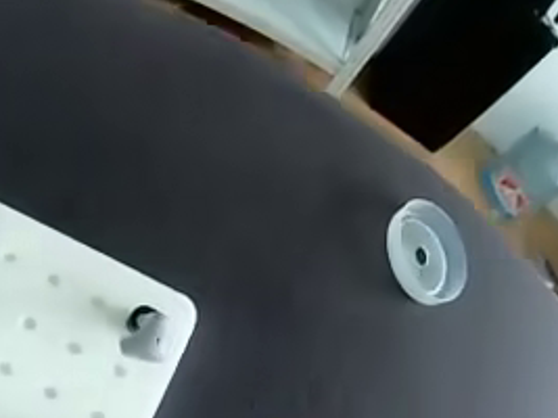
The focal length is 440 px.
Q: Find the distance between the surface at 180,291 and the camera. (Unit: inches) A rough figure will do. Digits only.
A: 7
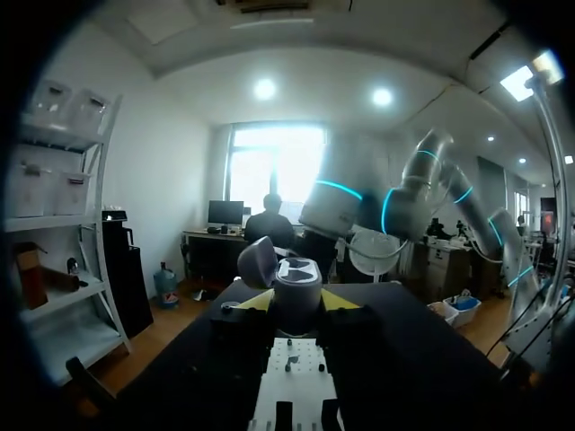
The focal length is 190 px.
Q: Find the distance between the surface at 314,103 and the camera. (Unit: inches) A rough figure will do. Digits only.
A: 88
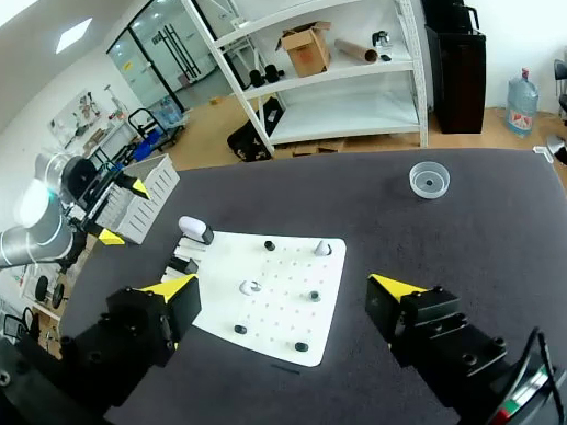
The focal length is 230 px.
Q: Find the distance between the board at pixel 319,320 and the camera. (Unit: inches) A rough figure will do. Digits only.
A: 9
